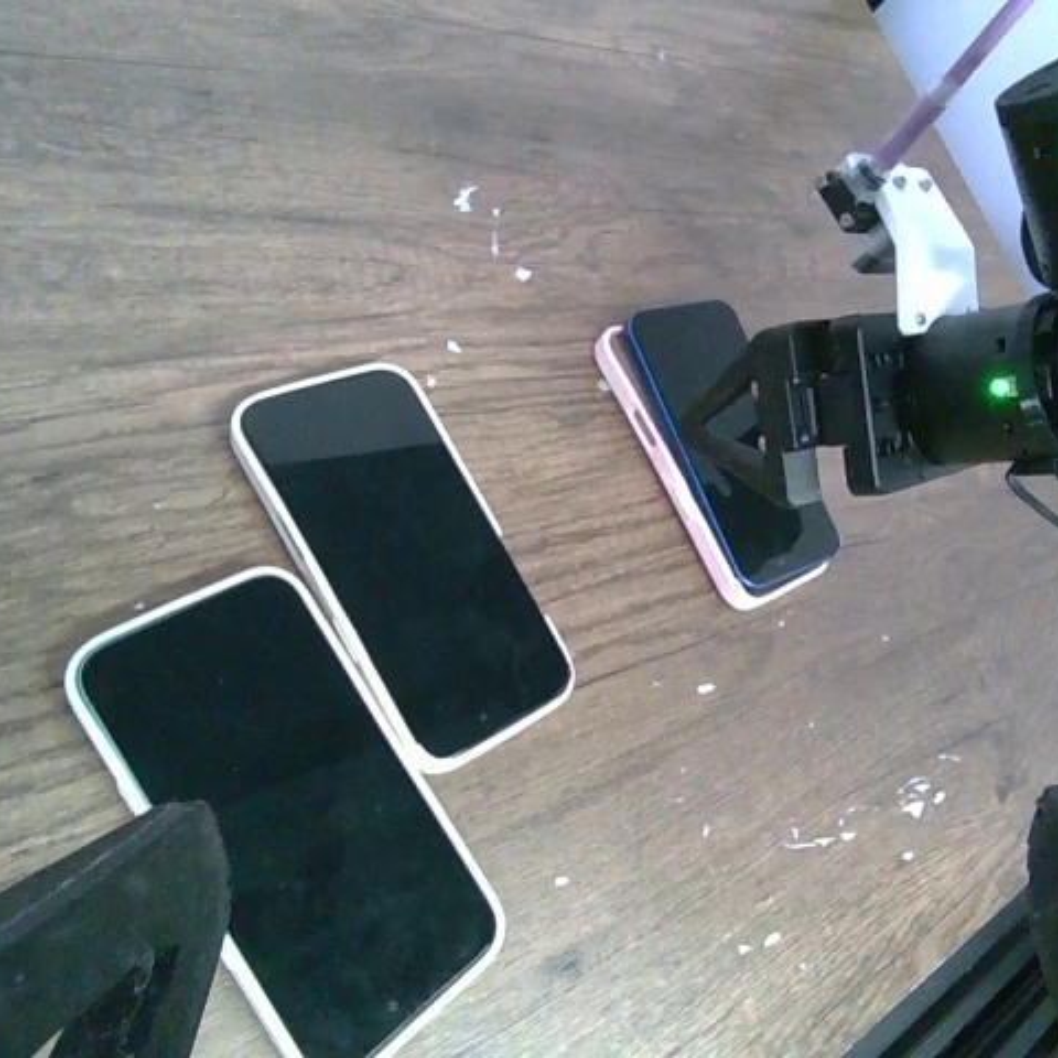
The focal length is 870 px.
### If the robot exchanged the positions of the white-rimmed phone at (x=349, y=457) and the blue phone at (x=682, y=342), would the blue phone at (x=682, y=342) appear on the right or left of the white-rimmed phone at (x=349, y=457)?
left

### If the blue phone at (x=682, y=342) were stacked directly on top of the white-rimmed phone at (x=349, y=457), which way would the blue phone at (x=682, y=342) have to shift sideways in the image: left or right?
left

